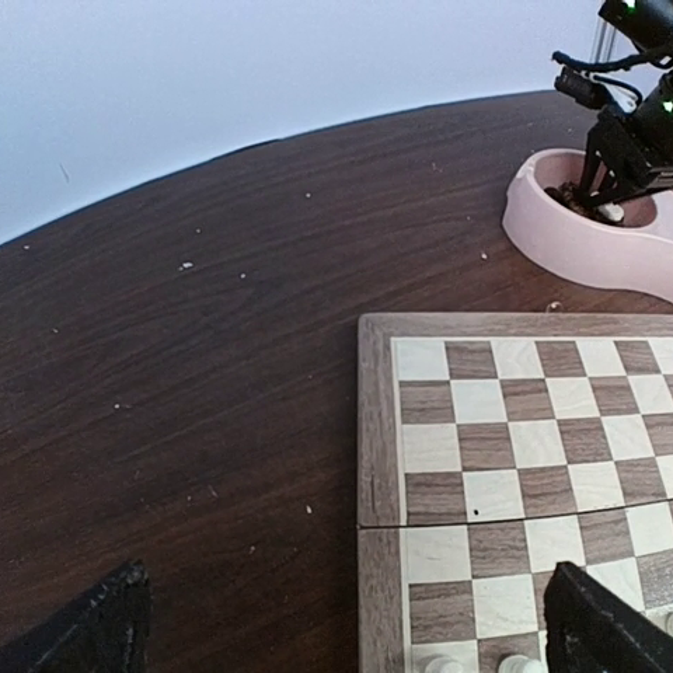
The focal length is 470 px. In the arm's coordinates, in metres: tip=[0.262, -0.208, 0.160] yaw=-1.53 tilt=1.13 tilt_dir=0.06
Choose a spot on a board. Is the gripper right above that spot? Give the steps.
Board: pixel (530, 442)
Where the gripper would land: (356, 641)
Error right in the image ≈ 0.097 m
Error up in the image ≈ 0.101 m
Image right, in the arm's axes = (cos(yaw), sin(yaw)) = (cos(-1.53), sin(-1.53)) = (0.041, -0.999)
Image up, in the arm's axes = (-sin(yaw), cos(yaw)) = (0.999, 0.041)
Move = error right * image right + error up * image up = 0.097 * (0.041, -0.999) + 0.101 * (0.999, 0.041) = (0.105, -0.093) m
New position = tip + move = (0.262, -0.208) + (0.105, -0.093) = (0.367, -0.301) m
Distance to move = sqrt(0.105^2 + (-0.093)^2) = 0.140 m
Lined up (within 0.02 m)? 0.140 >= 0.02, so no
